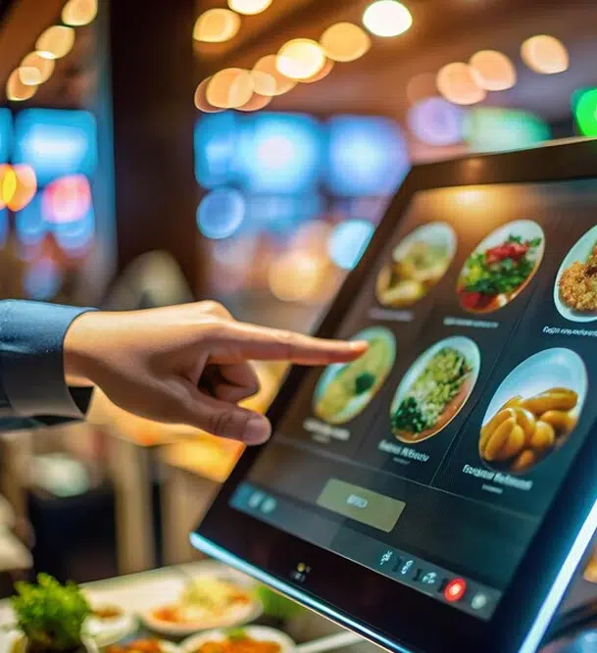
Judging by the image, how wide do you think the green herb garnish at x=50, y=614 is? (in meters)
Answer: About 0.08 m.
